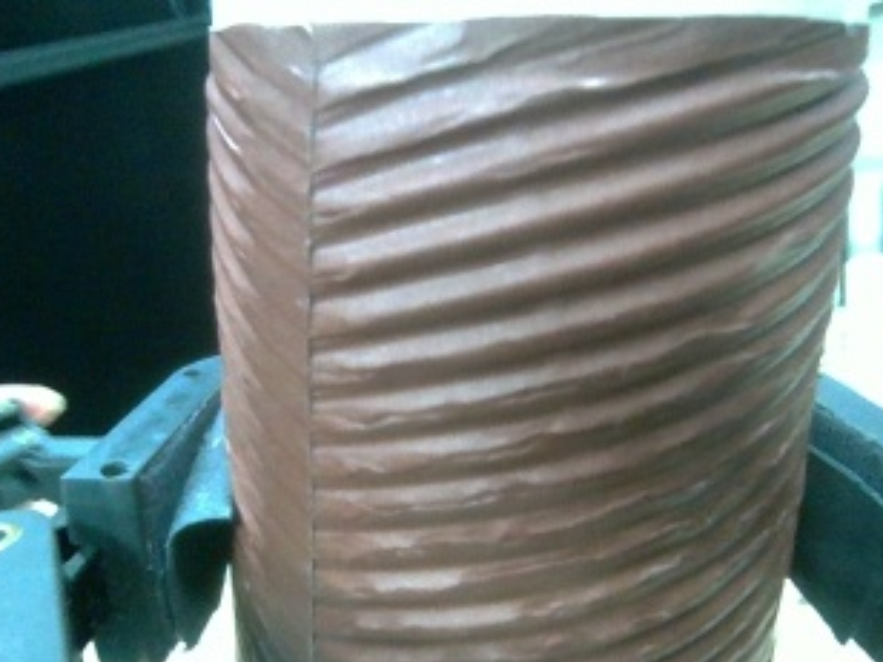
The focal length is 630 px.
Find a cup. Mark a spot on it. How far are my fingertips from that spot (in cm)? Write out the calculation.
Where the fingertips would meet: pixel (481, 380), depth ≈ 11.2 cm
Cup: pixel (543, 356), depth ≈ 4.9 cm
Ahead = object depth − fingertip depth = 4.9 − 11.2 = -6.3 cm
Right of the fingertips ≈ 0.0 cm
Down from the fingertips ≈ -0.6 cm
Total distance = √(ahead² + right² + down²) = √((-6.3)² + 0.0² + (-0.6)²) = 6.3 cm
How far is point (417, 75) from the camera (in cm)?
4.4
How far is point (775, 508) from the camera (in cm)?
6.5
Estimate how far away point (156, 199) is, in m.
1.17
